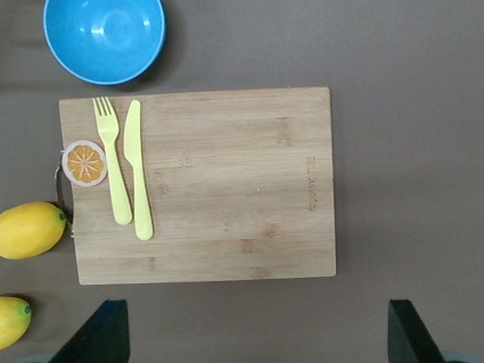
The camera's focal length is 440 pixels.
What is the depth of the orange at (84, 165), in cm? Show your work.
True size ~ 5.6 cm
Opposite edges: (84, 140), (84, 186)
Size in pixels = 186 - 140 = 46 px
Depth = focal length * true size / size in pixels = 440 * 5.6 / 46 = 53.6 cm
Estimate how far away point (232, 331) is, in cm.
58.1
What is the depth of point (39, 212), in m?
0.53
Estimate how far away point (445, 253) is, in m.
0.56
